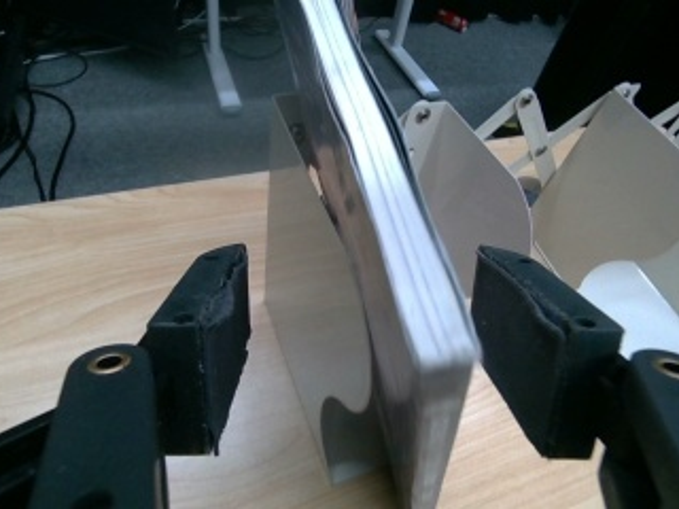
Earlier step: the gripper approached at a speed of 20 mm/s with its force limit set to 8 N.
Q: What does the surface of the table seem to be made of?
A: It seems to be made of light wood or a wood-effect laminate.
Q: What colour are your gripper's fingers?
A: Your gripper's fingers are black.
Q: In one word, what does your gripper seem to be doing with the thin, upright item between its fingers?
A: Grasping
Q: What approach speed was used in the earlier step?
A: The approach speed was 20 mm/s.
Q: How do point (603, 136) and the white divider at (306, 287) compare, which is closer to the camera?
A: white divider at (306, 287)
Q: Find the depth of point (192, 480). I need it in m. Digits only.
A: 0.259
Q: For this image, is the camera closer to point (453, 30) or not, when compared with point (71, 170)? (yes/no)
A: No.
